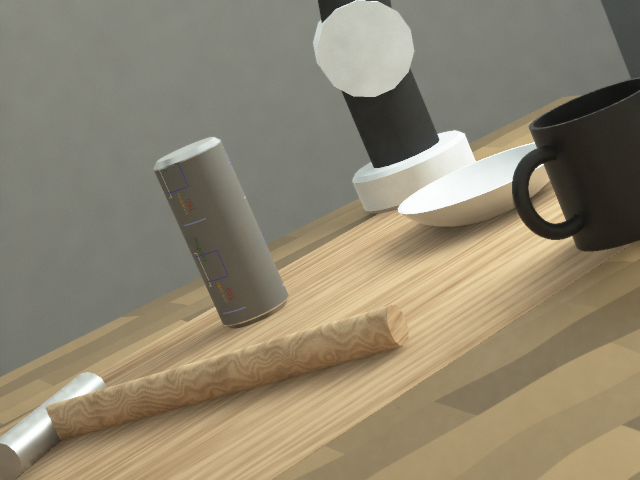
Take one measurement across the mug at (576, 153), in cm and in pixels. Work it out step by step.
Actual size: about 9.7 cm
Opposite edges: (576, 98), (576, 246)
Apparent size = 246 - 98 = 148 px
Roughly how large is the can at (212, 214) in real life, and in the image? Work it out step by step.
Actual size: about 13.7 cm
Opposite edges: (183, 147), (260, 320)
Apparent size = sqrt((260 - 183)^2 + (320 - 147)^2) = 189 px
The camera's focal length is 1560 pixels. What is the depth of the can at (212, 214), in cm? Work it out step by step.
Depth = focal length * actual size / apparent size = 1560 * 13.7 / 189 = 113.1 cm
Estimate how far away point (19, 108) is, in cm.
455.5
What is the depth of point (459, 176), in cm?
122.5
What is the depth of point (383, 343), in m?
0.898
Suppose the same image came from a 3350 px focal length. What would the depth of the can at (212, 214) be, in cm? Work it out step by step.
Depth = focal length * actual size / apparent size = 3350 * 13.7 / 189 = 242.8 cm
